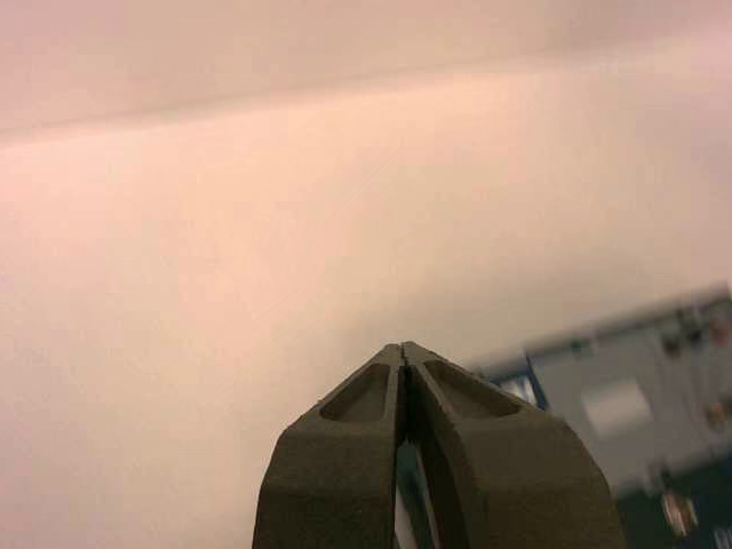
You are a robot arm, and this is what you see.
Question: What's the range from the camera to the point at (87, 36)?
Answer: 45.2 centimeters

Question: Tell me by how much the point at (396, 62) is farther from the camera than the point at (48, 58).
Answer: 8.9 centimeters

Question: Tell me if the point at (317, 111) is nearer to the camera than 100 centimeters.
Answer: Yep

Question: The point at (87, 36) to the point at (100, 36), how far?
Answer: 1.1 centimeters

